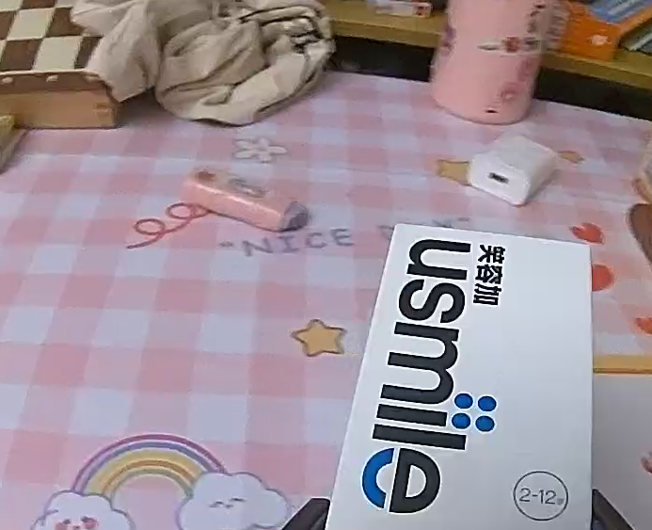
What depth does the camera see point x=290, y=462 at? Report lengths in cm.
28.7 cm
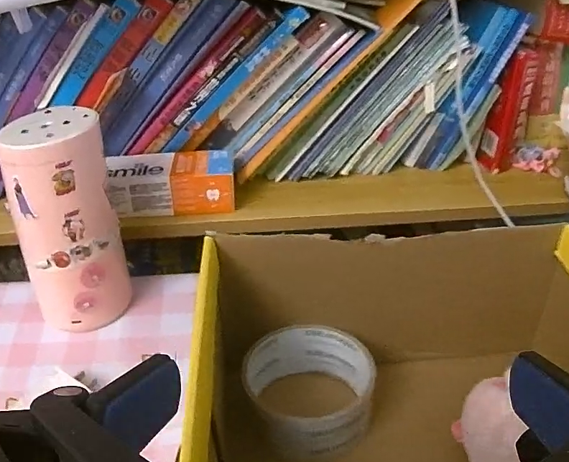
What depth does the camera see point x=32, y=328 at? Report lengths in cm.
41.6 cm
